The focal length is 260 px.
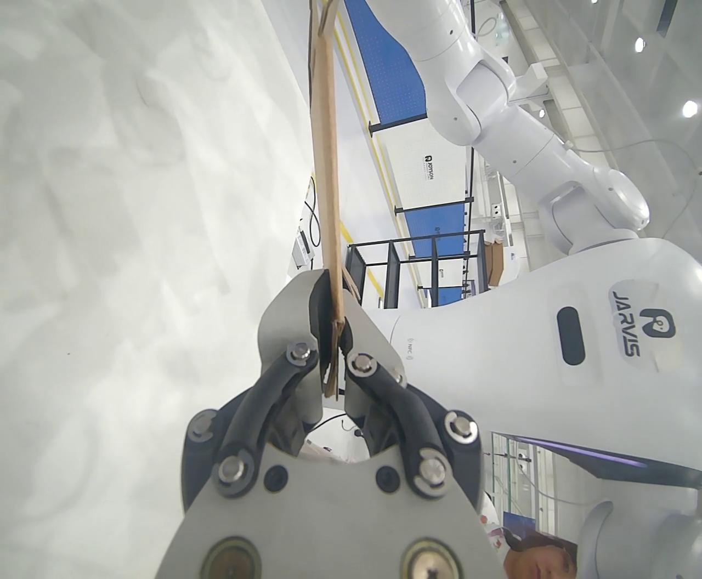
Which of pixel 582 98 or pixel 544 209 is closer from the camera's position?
pixel 544 209

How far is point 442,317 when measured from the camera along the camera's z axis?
447 millimetres

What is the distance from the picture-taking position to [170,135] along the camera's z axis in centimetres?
26.5

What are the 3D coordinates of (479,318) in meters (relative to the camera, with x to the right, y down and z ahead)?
(0.218, 0.037, 0.394)

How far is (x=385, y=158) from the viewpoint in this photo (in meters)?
3.365

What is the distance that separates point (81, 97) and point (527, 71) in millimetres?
6392

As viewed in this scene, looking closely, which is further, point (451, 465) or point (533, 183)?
point (533, 183)

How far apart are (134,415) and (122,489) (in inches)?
2.42

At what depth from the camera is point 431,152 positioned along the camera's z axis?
3.146 metres

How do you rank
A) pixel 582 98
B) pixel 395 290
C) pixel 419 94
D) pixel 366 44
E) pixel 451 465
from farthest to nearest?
pixel 582 98 → pixel 419 94 → pixel 366 44 → pixel 395 290 → pixel 451 465

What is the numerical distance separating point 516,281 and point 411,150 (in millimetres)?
3361

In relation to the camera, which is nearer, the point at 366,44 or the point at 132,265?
the point at 132,265

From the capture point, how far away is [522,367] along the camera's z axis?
0.322 meters

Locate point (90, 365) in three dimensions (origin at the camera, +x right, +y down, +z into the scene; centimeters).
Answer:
(-19.3, 5.6, 19.6)

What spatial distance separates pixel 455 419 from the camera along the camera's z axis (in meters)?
0.072

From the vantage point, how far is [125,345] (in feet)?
0.727

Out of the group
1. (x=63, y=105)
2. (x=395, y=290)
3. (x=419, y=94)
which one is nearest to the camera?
(x=63, y=105)

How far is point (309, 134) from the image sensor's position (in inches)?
22.52

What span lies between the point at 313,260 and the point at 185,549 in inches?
70.66

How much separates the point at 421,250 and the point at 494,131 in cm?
368.4

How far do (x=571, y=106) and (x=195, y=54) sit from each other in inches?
247.61

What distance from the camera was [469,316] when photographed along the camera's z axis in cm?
41.1

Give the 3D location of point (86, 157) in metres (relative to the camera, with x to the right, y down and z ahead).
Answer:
(-0.199, -0.110, 0.195)
